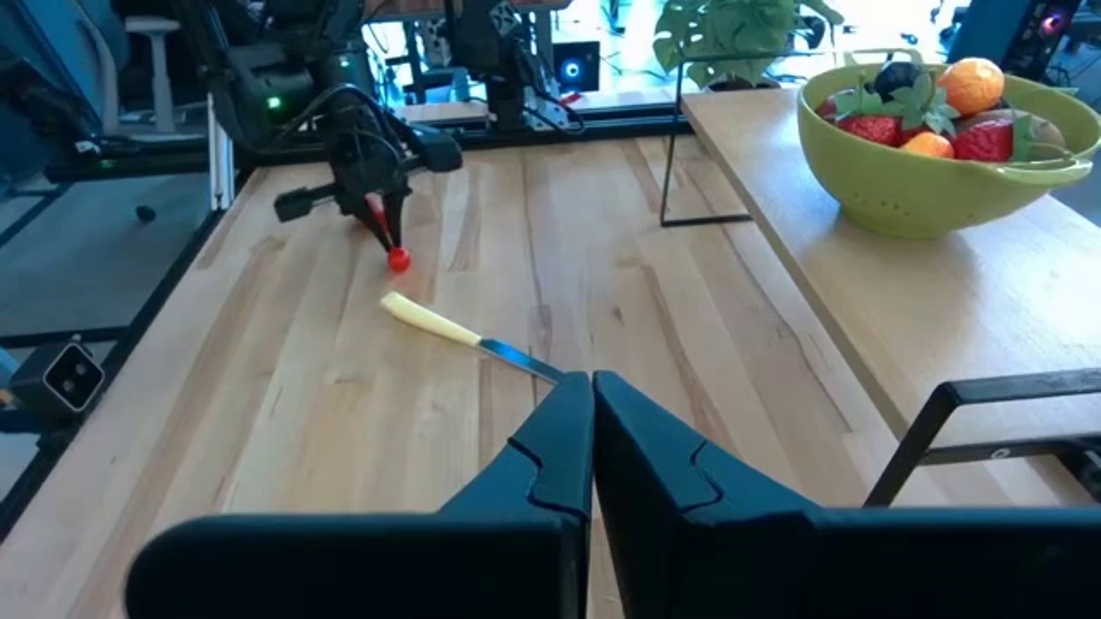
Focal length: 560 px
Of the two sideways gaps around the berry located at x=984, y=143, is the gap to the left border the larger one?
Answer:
yes
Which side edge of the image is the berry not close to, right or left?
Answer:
left
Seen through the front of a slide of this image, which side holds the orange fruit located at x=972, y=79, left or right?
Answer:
right
